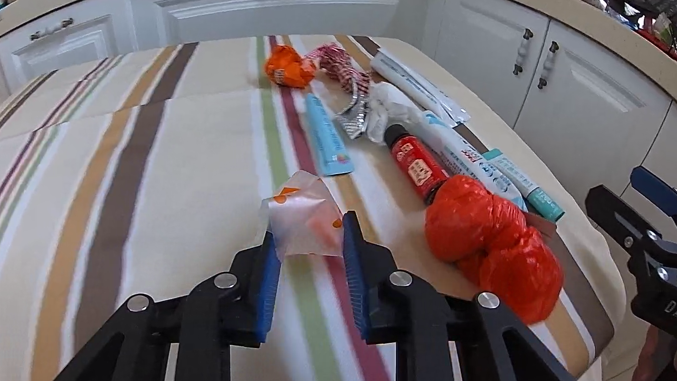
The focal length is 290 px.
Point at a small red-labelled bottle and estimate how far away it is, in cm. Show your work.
Pixel: (415, 159)
Edges: (401, 171), (429, 150)
Apparent span = sqrt((429 - 401)**2 + (171 - 150)**2) = 35 px
Real span ~ 2.4 cm
Distance = focal length * real span / apparent span = 290 * 2.4 / 35 = 19.9 cm
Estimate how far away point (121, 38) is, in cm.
50.3
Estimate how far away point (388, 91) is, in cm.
22.5
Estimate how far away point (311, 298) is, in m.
0.131
